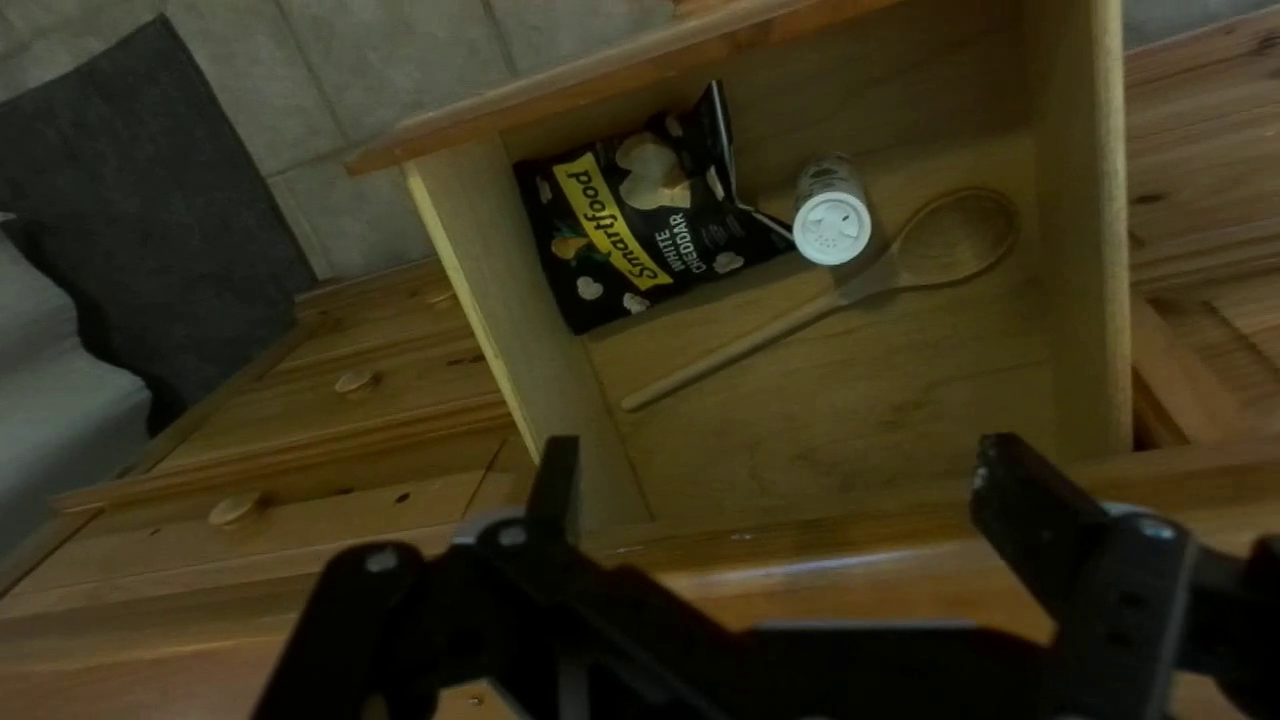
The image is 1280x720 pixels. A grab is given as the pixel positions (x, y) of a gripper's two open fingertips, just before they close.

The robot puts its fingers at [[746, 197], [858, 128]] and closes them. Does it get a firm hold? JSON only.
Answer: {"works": false, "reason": "slips"}

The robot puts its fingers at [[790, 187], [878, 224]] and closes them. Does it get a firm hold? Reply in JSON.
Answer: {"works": true}

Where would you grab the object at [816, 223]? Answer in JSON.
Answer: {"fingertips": [[773, 220], [887, 200]]}

